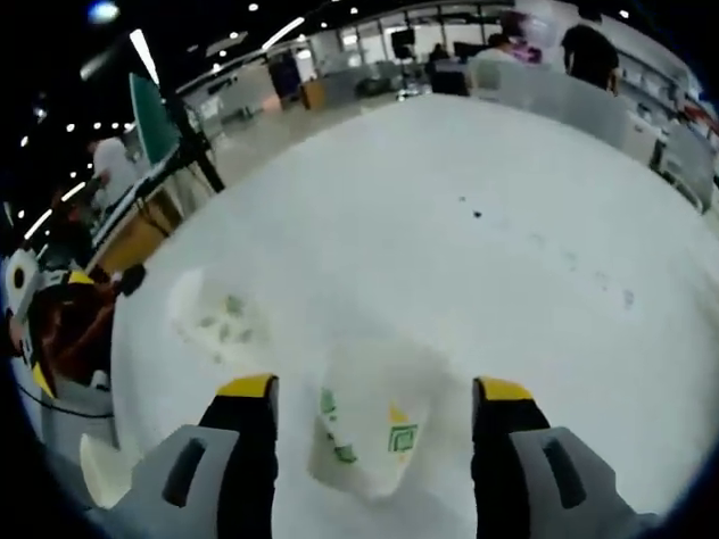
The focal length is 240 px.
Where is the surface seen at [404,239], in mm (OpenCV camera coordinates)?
(46, -31, 242)

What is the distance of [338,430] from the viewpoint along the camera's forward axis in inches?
3.81

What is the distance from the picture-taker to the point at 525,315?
0.520 feet

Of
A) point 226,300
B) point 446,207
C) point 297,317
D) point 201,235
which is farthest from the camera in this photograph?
point 201,235

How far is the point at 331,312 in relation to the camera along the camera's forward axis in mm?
207

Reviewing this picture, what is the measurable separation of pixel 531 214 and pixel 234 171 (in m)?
3.45

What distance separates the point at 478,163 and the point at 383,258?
23.5 cm

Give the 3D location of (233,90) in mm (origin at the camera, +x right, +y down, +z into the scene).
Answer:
(-2750, -3810, 3546)

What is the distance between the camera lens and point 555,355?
130 mm

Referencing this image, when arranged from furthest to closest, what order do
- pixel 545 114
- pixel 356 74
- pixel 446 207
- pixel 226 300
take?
pixel 356 74, pixel 545 114, pixel 446 207, pixel 226 300

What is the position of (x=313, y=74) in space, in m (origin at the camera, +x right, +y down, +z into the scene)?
(-0.959, -3.781, 3.480)

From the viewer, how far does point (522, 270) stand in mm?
184

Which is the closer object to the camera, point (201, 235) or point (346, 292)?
point (346, 292)

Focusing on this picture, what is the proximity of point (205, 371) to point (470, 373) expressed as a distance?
244 mm

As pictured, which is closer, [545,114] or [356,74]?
[545,114]

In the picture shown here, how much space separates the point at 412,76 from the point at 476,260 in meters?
4.80

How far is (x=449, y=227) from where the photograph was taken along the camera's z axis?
0.24 m

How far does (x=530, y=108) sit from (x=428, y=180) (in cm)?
61.7

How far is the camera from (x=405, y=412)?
9.8 cm

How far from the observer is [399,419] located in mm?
96

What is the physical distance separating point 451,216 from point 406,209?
2.07 inches

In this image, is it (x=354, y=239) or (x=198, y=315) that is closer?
(x=198, y=315)

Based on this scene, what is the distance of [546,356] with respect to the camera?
132mm
